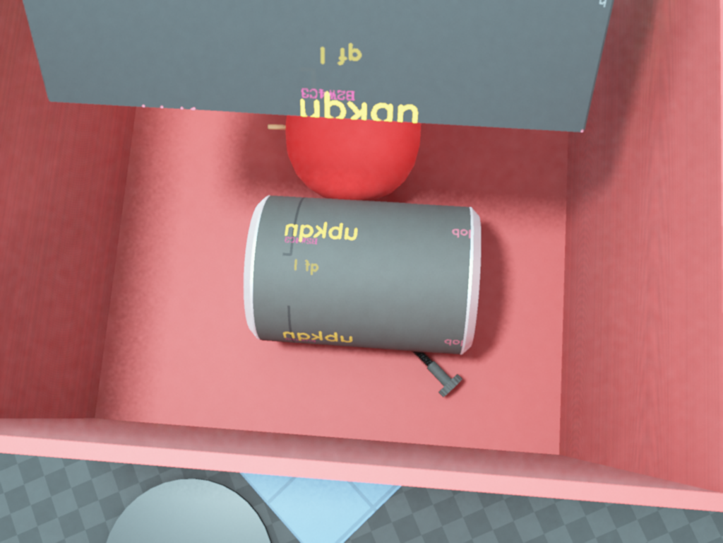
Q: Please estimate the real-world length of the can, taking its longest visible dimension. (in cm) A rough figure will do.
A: 11 centimeters
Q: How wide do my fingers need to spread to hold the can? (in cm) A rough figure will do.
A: 7 centimeters
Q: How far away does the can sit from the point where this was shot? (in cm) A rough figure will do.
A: 36 centimeters
